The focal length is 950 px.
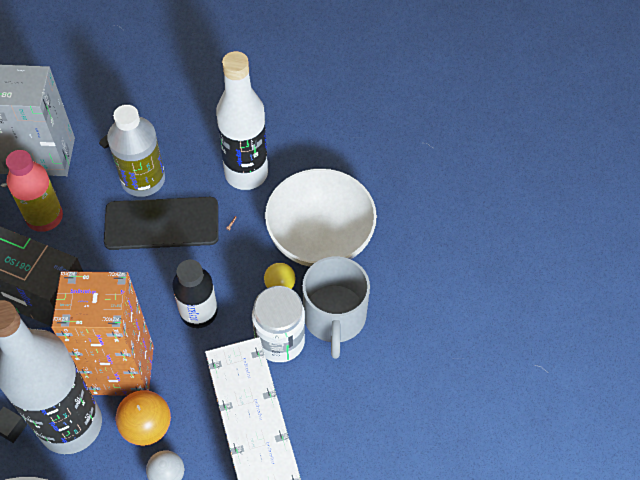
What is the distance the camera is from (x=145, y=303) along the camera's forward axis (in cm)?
121.6

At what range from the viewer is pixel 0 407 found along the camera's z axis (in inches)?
45.08

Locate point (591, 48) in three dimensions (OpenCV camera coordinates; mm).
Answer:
(408, -288, 1436)

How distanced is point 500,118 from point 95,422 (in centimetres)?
69.8

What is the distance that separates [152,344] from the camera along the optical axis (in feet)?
3.863

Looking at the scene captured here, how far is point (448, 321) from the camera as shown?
1.209 metres

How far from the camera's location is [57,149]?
125.7 cm

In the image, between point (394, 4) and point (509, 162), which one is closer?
point (509, 162)

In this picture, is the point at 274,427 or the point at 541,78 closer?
the point at 274,427

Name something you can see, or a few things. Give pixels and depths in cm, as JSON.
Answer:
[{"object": "jar", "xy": [279, 323], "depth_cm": 109.8}]

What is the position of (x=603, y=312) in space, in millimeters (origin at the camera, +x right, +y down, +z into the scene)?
(362, 93, 1218)

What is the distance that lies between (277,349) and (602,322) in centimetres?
41.6

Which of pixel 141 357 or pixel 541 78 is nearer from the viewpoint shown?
pixel 141 357

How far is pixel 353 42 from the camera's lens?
4.710 ft

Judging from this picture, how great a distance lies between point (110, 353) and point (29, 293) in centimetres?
15.2

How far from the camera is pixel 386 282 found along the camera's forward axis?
1.235 metres

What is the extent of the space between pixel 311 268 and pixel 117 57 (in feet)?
1.620

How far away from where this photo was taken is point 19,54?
141.6cm
